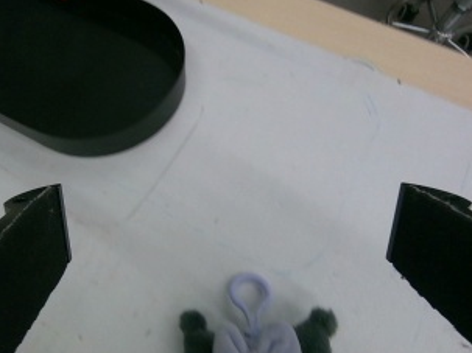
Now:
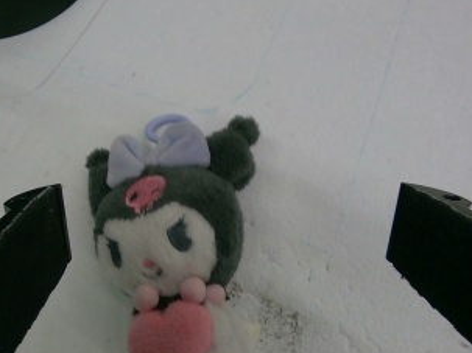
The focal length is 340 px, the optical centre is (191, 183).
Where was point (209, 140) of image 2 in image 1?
[298, 333]
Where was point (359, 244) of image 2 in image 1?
out of view
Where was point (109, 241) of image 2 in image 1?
out of view
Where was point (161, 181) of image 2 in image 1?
out of view
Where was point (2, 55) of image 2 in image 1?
[92, 176]
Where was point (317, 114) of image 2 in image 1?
[378, 292]
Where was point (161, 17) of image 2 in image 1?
[242, 162]
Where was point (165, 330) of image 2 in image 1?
out of view
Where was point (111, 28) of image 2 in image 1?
[195, 165]
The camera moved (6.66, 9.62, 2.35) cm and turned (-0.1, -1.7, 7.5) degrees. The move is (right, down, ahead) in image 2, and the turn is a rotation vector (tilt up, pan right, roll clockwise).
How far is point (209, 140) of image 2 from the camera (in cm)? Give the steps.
In image 1: (298, 333)
Lens distortion: small
Without the rotation = (298, 333) rotated by (0.1, 1.7, -7.5) degrees = (328, 318)
Parallax in y = 318 - 140 = 178 px
Pixels from centre = 318 - 183 = 135 px
Depth = (focal length · move down - pixels from centre · move ahead) / parallax = (340 · 9.62 - 135 · 2.35) / 178 = (3270.8 - 317.25) / 178 = 2953.55 / 178 = 16.6 cm
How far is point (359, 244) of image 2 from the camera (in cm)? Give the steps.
In image 1: out of view, so can't triangulate
Depth by eye ≈ 16.8 cm
